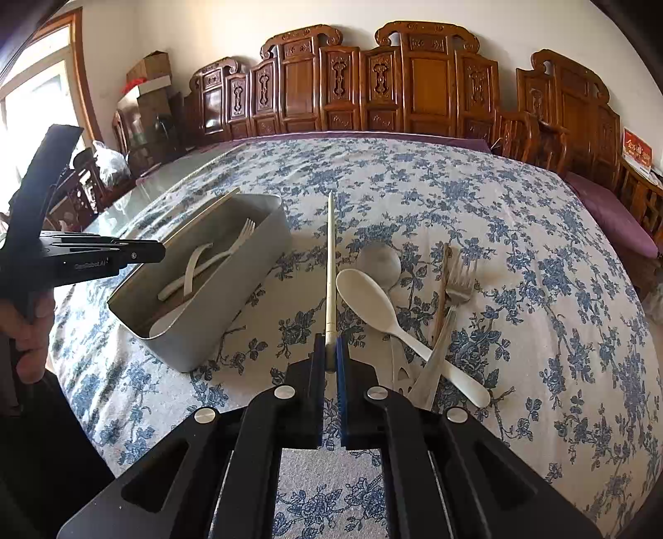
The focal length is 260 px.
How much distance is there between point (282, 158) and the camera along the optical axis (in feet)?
1.808

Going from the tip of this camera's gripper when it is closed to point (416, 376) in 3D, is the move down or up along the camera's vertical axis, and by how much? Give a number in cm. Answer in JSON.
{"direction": "down", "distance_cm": 3.4}

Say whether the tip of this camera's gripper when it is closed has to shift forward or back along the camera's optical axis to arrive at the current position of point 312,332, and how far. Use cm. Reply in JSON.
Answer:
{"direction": "forward", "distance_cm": 8.0}

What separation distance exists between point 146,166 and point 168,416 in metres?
1.910

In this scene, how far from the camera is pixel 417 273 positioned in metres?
0.241

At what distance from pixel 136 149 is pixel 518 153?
2.155 metres

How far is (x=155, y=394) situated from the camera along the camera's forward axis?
0.171 m

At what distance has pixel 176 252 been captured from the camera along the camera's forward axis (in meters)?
0.270

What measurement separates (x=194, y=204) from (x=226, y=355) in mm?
373

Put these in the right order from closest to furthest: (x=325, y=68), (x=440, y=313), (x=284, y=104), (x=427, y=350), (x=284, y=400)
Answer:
1. (x=284, y=400)
2. (x=427, y=350)
3. (x=440, y=313)
4. (x=325, y=68)
5. (x=284, y=104)

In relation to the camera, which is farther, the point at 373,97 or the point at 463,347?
the point at 373,97

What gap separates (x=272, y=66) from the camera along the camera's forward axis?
3.598ft

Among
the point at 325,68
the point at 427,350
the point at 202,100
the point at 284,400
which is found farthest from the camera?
the point at 202,100

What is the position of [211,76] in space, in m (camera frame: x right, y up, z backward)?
(-0.844, 1.441, -1.232)

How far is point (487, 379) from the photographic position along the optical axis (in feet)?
0.509

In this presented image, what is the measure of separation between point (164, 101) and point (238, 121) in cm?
79.5

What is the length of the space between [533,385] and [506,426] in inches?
1.73

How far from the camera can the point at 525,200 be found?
1.098 feet

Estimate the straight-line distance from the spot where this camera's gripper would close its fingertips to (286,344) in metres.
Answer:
0.083

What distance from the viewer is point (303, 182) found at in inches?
16.84

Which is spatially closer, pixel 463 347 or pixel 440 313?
pixel 463 347

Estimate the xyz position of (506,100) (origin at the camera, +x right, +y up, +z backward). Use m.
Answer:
(0.856, 0.870, -0.781)

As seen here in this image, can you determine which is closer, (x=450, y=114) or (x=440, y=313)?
(x=440, y=313)

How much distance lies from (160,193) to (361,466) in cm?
73.7

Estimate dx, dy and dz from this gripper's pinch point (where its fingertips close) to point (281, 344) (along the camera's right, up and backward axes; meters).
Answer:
(-0.041, -0.017, -0.073)

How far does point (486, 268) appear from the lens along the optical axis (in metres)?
0.235

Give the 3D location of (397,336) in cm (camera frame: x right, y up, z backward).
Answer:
(5.3, -4.4, -19.2)
